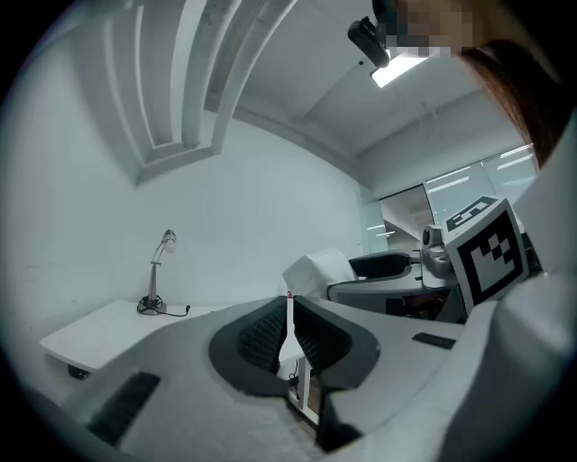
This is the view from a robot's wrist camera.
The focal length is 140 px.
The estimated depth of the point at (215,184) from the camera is 2.9 ft.
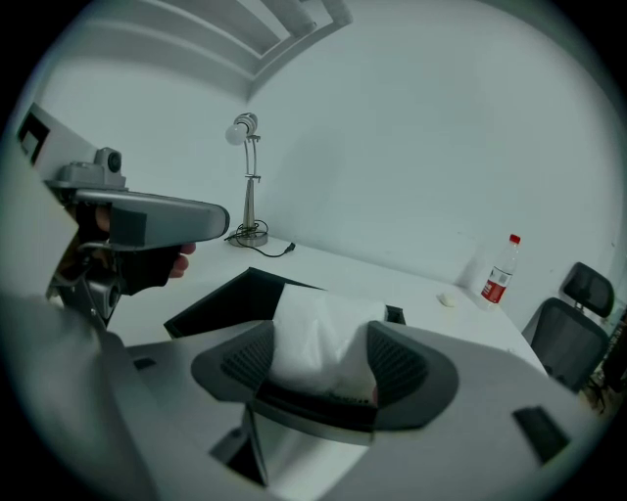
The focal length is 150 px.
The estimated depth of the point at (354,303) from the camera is 0.3 ft.
